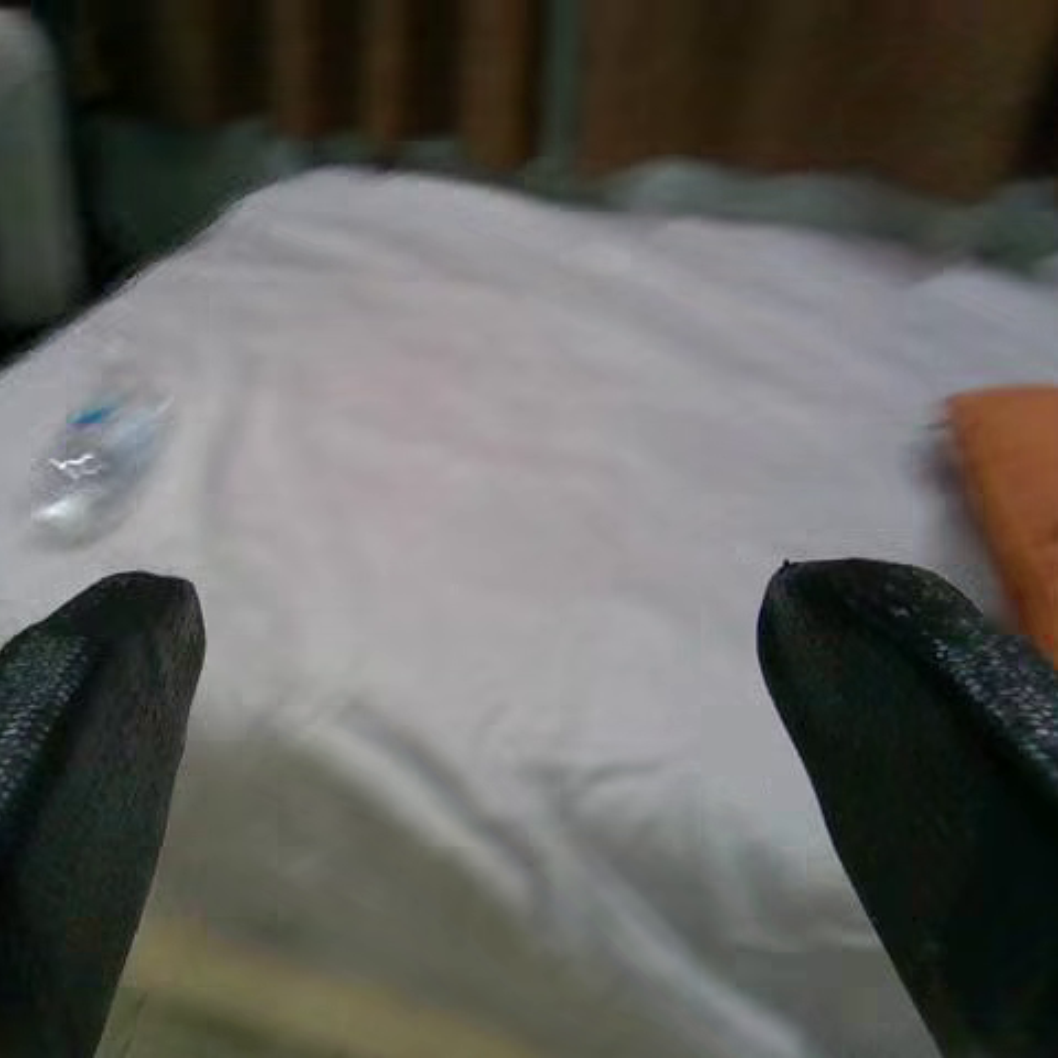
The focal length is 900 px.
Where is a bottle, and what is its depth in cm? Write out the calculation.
Location: (102, 452)
Endpoints: (58, 434), (137, 486)
Apparent size = √((137 - 58)² + (486 - 434)²) = 95 px
Physical size ≈ 6.6 cm
Depth = focal length × physical size / apparent size = 900 × 6.6 / 95 = 62.5 cm
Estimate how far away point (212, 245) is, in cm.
101.9
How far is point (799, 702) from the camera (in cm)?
9.4
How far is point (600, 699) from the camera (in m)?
0.498
